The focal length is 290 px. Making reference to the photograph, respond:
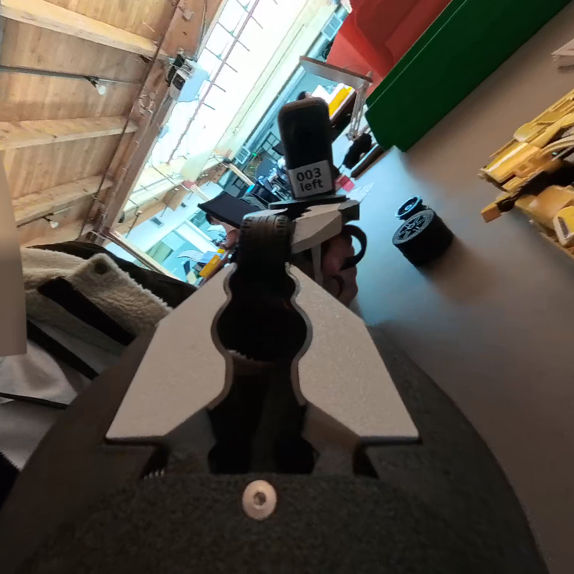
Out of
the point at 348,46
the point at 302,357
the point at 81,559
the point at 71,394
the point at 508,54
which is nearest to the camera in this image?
the point at 81,559

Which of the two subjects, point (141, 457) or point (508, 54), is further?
point (508, 54)

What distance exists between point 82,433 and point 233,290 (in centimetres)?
8.2

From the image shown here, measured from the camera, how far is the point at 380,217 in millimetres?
449

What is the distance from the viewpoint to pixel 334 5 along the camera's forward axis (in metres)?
5.21

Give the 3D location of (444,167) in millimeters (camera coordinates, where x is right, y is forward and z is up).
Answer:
(194, 390, 147)

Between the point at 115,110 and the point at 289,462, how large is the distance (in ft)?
19.72

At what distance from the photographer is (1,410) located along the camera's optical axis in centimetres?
23.4

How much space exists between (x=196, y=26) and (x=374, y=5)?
4939mm

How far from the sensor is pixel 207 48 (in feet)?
16.15

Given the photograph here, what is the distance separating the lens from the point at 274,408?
26.0cm

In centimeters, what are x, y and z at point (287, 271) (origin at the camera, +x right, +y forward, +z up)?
(-0.1, 12.8, 0.6)

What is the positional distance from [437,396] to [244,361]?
0.955ft

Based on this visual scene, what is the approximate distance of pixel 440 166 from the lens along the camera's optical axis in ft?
1.31

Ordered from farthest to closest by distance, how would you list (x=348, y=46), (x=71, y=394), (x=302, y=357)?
(x=348, y=46)
(x=71, y=394)
(x=302, y=357)

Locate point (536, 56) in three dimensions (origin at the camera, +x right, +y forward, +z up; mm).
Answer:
(301, 396, 279)

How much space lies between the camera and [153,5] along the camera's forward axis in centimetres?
392.5

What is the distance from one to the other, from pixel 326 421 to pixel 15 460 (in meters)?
0.29

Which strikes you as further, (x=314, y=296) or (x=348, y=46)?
(x=348, y=46)

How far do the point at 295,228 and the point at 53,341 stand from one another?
0.29 metres

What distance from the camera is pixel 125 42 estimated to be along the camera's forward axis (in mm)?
3483

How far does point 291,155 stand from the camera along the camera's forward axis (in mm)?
284

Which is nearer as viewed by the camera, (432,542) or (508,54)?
(432,542)
